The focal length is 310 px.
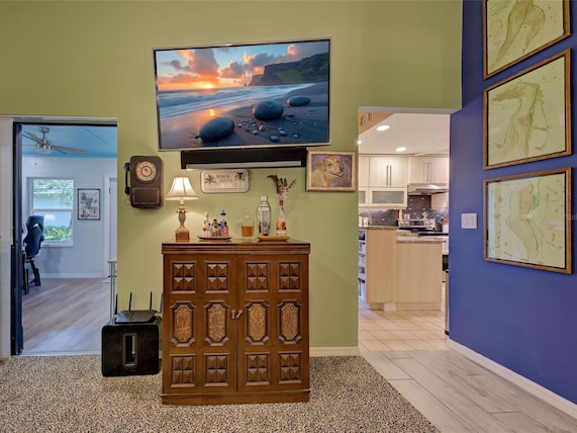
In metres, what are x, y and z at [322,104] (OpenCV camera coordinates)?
(0.26, -0.85, 2.37)

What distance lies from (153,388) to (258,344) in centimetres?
84

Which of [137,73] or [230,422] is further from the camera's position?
[137,73]

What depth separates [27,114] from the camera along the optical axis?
8.26 ft

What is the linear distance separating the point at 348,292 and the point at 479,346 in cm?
114

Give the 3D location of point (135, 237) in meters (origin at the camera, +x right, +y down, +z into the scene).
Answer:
(-1.30, 0.18, 2.60)

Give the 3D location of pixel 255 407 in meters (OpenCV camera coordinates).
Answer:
(-0.21, 1.18, 1.92)

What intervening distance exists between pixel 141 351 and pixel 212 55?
7.37ft

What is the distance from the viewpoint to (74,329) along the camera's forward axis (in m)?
3.16

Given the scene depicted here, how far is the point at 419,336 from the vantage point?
127 inches

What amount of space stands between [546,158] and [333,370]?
208 centimetres

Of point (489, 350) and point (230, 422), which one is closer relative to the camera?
point (230, 422)

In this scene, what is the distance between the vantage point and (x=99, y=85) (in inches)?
101

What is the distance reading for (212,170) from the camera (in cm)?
263

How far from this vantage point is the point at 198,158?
2445mm

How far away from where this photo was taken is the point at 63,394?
201cm

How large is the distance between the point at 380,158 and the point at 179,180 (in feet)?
14.0

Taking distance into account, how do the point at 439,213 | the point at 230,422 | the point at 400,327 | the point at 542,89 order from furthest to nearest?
the point at 439,213, the point at 400,327, the point at 542,89, the point at 230,422

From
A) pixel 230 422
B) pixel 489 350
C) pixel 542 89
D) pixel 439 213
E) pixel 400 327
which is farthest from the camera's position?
pixel 439 213

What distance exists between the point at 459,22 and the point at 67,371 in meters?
4.33

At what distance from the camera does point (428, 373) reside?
95.3 inches

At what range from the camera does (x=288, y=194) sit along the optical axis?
268 centimetres

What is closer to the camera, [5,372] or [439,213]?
[5,372]
